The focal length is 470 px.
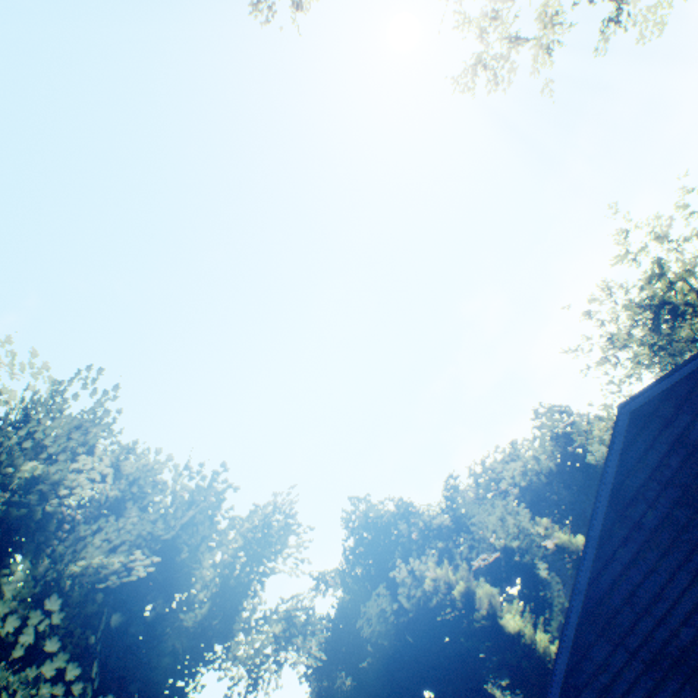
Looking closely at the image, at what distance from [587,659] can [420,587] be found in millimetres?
32489

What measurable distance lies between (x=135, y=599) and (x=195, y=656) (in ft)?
15.3

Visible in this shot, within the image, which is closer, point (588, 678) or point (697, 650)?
point (697, 650)

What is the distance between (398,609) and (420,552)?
1046cm

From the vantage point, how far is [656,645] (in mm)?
8192

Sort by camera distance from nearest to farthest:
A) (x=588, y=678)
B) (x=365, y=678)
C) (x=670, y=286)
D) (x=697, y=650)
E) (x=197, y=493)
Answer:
(x=697, y=650) → (x=588, y=678) → (x=197, y=493) → (x=365, y=678) → (x=670, y=286)

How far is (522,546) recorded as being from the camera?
4426cm

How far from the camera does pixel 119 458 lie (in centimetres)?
2814

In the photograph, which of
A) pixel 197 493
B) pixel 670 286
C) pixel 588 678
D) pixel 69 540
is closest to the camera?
pixel 588 678

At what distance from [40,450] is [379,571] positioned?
3688 cm

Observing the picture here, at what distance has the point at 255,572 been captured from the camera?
3039cm

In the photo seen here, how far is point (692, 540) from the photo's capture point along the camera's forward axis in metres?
8.42

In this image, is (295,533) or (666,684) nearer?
(666,684)

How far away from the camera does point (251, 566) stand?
30.6m

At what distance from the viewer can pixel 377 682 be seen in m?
36.1

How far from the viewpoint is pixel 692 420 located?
9015 mm

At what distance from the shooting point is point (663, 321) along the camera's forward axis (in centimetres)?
4569

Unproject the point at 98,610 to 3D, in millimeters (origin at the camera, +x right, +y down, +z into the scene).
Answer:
(-11924, 12505, 20891)

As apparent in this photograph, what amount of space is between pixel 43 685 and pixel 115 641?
12222 mm

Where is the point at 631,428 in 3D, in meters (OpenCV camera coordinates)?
(5.57, 1.64, 9.50)

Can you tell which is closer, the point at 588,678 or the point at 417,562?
the point at 588,678

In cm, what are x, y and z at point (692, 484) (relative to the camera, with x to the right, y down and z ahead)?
(624, 252, 870)

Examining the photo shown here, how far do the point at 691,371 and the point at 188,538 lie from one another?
87.8 ft
